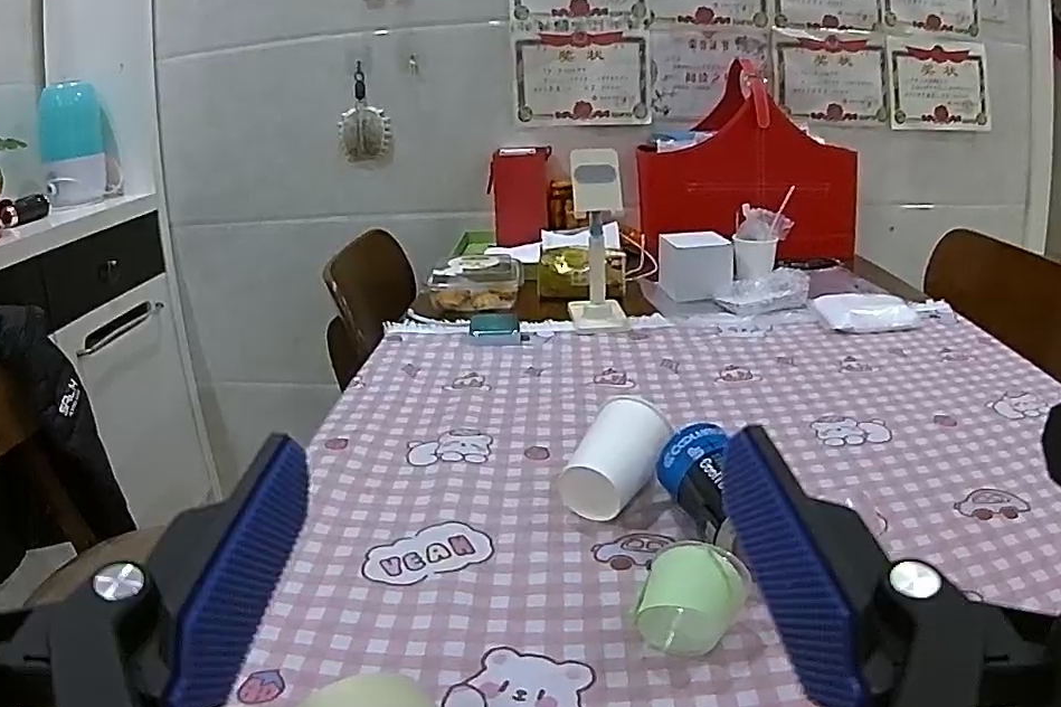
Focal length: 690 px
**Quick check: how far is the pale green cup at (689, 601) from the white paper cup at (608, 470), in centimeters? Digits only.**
15.5

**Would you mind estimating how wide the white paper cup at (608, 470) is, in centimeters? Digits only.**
6.2

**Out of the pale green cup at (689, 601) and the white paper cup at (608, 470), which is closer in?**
pale green cup

